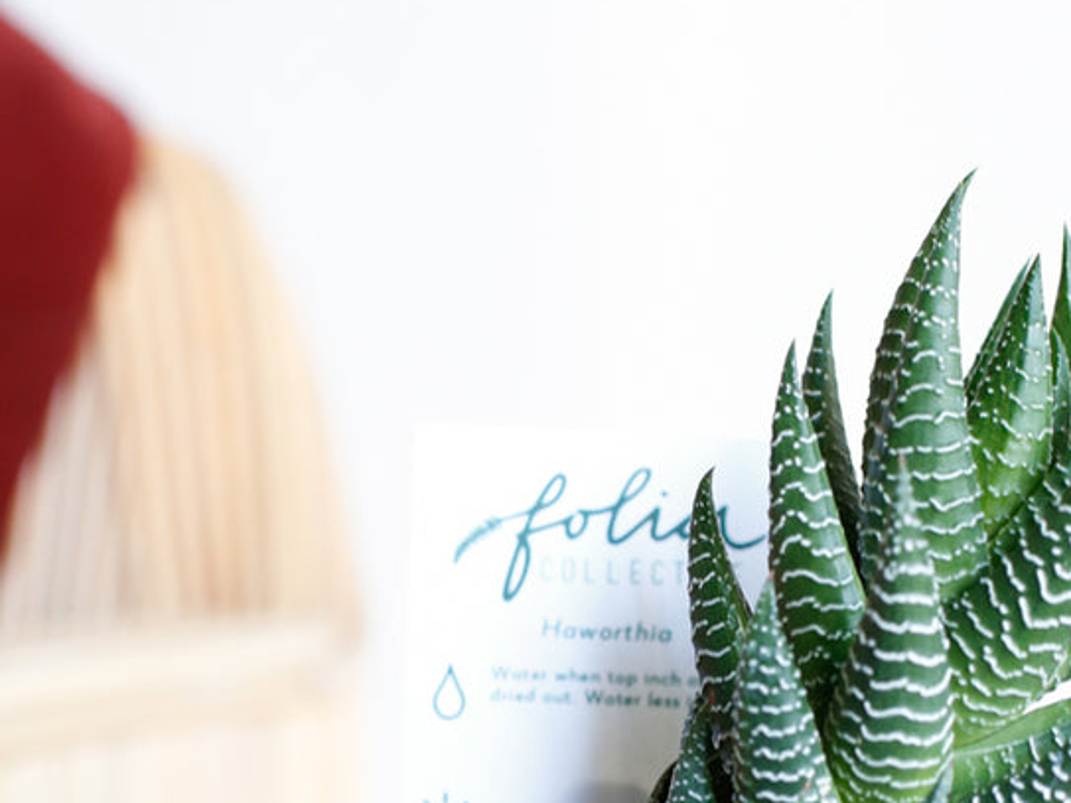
Q: Estimate depth: the plant care tag at <549, 671>. (in cm) Format: JSON
A: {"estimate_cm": 43.7}
Q: How far off is the succulent plant at <809, 774> from whoever took this picture in cm? Format: JSON
A: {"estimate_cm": 36.9}
Q: Find the distance between the plant care tag at <549, 671> and the green pointed leaf at <924, 411>. (in cm) Format: JSON
A: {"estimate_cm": 8.2}
Q: How far is the green pointed leaf at <924, 411> from where the picture was taken in cm? Format: JSON
A: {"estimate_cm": 37.3}
Q: Would the surface at <486, 577> be more than 76 cm from the camera in this shot? Format: JSON
A: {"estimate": false}
Q: depth from camera for the surface at <624, 598>
(in cm) Format: JSON
A: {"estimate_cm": 43.6}
Q: Distance of the surface at <488, 502> from the lens in cm? Format: JSON
A: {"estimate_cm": 43.7}
